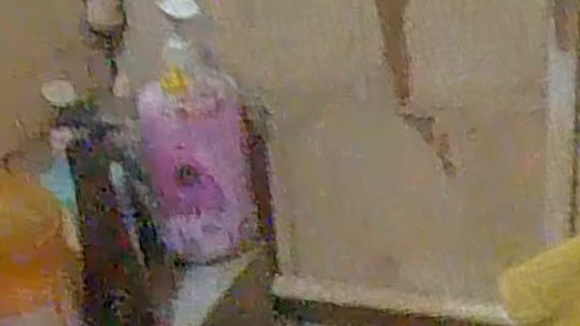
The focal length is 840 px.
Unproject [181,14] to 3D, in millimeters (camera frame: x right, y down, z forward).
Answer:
(-99, -135, 781)

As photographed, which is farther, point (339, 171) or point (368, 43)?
point (339, 171)

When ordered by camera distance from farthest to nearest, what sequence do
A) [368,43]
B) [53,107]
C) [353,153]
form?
[353,153] → [368,43] → [53,107]

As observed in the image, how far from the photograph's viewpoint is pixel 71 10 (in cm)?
86.4

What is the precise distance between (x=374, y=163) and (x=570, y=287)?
1.332 ft

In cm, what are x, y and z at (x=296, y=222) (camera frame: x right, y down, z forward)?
(0.7, 6.5, 93.3)

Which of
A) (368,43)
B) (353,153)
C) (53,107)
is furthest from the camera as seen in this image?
(353,153)

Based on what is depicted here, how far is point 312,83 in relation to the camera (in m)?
0.909

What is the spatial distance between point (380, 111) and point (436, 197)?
16.3 cm

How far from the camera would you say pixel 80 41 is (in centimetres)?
87.9

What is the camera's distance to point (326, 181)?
3.083 ft

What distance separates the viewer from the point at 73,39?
2.885 ft

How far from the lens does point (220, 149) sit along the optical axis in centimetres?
83.8

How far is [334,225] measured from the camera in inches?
38.31

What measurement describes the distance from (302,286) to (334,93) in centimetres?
21.5

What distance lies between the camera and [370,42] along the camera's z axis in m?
0.832

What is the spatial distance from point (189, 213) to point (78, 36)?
21.5 cm

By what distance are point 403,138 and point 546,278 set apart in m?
0.388

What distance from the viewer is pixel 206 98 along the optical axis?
0.792 m

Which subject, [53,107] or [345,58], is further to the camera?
[345,58]

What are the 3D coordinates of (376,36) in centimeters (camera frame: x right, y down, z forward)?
(8.5, -12.5, 82.4)

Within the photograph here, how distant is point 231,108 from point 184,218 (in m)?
0.125

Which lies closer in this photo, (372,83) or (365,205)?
(372,83)
